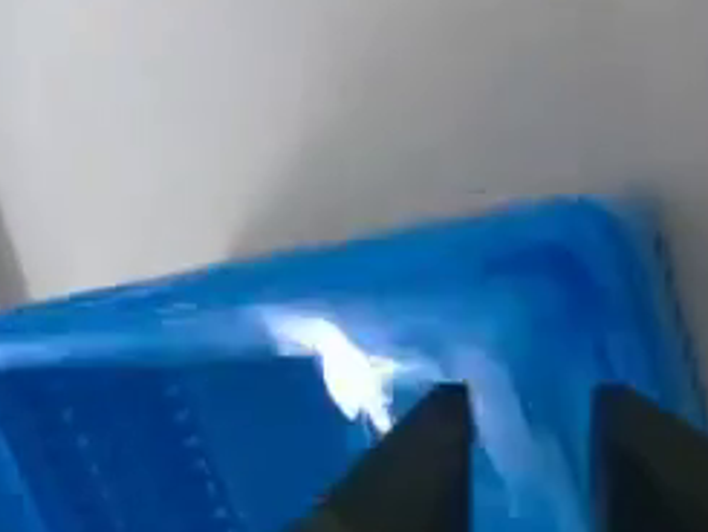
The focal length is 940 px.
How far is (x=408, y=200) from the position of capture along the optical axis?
0.25 metres

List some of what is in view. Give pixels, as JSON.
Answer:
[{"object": "blue basket", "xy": [241, 426]}]

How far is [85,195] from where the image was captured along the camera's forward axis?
1.031 feet

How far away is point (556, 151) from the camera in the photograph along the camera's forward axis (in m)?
0.22

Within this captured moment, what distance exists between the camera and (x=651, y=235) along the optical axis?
21.4 centimetres

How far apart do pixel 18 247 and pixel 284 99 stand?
132mm

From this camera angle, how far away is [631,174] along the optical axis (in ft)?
0.70

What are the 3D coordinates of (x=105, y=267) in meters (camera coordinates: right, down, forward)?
(-0.081, 0.000, 0.320)

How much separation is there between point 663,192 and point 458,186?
0.05 metres

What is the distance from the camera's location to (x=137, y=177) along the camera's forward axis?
299 millimetres

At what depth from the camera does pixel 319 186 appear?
263 mm

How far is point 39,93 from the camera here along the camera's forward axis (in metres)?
0.31

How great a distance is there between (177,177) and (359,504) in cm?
22.7

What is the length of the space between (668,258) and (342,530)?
16.6cm

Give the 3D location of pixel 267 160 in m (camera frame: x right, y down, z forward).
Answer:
(-0.024, -0.030, 0.270)
